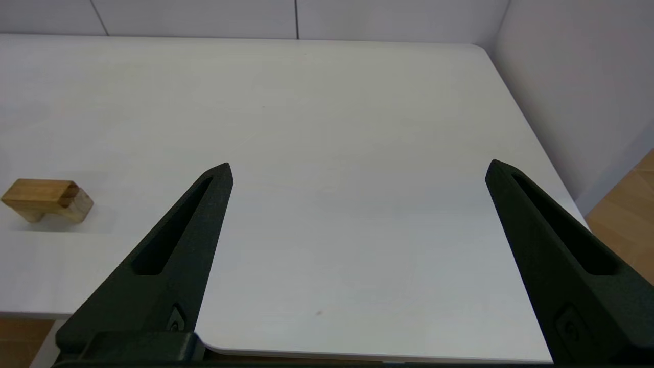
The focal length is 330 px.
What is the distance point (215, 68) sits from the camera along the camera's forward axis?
0.638 m

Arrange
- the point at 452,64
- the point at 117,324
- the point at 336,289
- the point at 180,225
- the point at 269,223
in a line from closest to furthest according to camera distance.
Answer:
the point at 117,324 < the point at 180,225 < the point at 336,289 < the point at 269,223 < the point at 452,64

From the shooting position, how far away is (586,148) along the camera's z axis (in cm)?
42.9

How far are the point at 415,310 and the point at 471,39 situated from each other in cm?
61.2

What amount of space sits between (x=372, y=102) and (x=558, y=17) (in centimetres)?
30.3

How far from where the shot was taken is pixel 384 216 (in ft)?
1.297

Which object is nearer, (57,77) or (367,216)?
(367,216)

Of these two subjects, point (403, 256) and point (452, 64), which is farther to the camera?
point (452, 64)

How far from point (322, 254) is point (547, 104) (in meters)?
0.431

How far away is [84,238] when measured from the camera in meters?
0.372

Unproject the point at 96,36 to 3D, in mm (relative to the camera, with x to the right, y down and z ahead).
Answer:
(-514, -333, 728)

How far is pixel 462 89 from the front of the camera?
1.945 ft

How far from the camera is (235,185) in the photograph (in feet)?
1.399

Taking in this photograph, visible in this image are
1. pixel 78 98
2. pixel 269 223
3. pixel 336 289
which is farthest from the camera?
pixel 78 98

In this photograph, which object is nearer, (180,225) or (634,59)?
(180,225)

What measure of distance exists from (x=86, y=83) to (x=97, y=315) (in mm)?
695

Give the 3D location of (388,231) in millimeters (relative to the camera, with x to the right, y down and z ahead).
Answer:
(70, 52, 382)

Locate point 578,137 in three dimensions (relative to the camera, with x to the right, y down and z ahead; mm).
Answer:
(341, -67, 445)

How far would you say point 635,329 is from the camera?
6.4 cm

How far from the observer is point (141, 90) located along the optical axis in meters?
0.583

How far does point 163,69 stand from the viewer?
634 millimetres

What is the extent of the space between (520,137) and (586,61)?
0.123 meters

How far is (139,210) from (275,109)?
0.256 m
